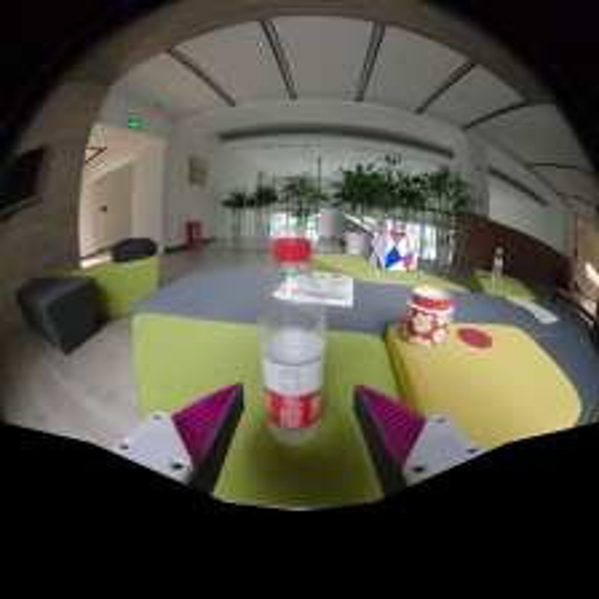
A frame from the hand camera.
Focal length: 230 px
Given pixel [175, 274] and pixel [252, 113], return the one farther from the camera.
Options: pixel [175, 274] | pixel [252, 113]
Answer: pixel [252, 113]
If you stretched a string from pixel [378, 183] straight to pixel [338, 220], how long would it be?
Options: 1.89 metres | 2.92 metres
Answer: 1.89 metres
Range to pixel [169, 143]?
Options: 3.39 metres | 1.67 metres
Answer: 3.39 metres
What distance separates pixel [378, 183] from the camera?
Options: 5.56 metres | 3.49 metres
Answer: 3.49 metres
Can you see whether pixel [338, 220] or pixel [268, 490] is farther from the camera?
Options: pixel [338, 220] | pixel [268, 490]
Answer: pixel [338, 220]
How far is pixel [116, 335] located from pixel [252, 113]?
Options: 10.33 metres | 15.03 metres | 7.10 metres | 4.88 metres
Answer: 4.88 metres
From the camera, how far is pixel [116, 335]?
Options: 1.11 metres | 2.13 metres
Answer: 1.11 metres
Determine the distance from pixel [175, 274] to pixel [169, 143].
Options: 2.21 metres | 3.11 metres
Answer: 3.11 metres
